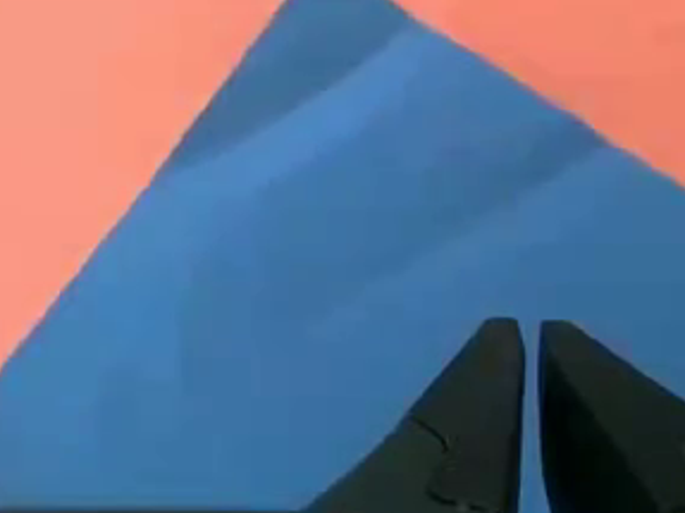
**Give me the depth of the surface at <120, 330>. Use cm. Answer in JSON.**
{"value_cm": 26.6}

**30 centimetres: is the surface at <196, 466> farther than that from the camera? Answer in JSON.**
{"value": false}

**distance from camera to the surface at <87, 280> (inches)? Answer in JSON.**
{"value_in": 10.6}

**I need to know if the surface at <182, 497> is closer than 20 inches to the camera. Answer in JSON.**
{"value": true}

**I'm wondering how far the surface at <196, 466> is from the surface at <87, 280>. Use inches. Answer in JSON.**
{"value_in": 2.8}

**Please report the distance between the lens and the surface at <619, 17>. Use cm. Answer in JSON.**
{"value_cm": 27.3}

